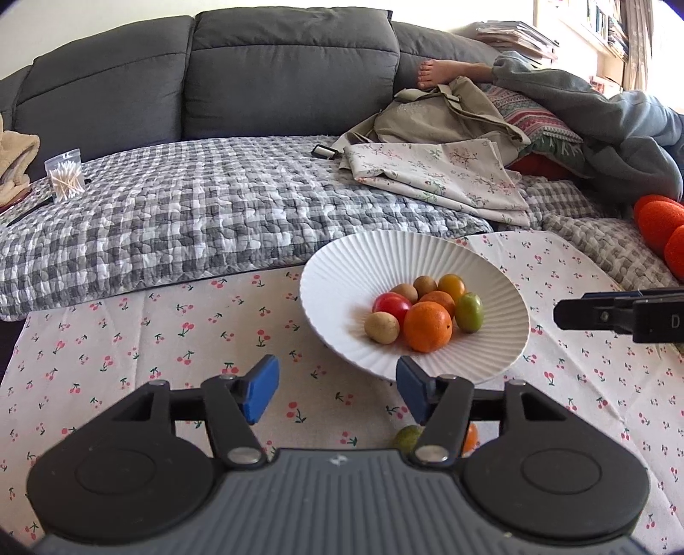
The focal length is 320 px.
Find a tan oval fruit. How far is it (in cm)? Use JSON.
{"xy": [381, 328], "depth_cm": 24.6}
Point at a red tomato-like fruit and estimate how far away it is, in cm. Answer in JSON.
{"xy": [391, 304], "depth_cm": 26.9}
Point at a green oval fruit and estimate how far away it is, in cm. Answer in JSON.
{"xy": [469, 312], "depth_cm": 26.0}
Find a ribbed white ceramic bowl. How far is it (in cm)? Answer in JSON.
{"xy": [342, 273], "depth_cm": 31.3}
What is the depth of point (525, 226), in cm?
45.3
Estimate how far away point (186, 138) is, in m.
0.704
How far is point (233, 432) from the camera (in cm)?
6.8
